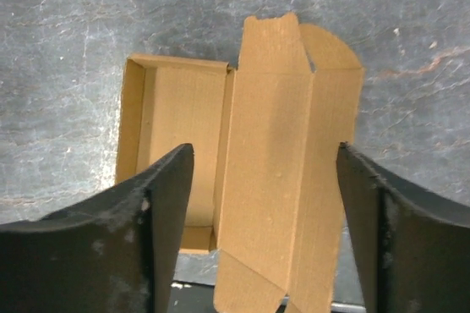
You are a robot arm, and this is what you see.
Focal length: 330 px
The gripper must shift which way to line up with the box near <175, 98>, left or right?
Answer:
Left.
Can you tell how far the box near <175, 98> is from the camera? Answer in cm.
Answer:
35.3 cm.
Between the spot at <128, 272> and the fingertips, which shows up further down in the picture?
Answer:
The spot at <128, 272>.
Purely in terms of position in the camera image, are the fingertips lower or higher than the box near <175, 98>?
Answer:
Lower.
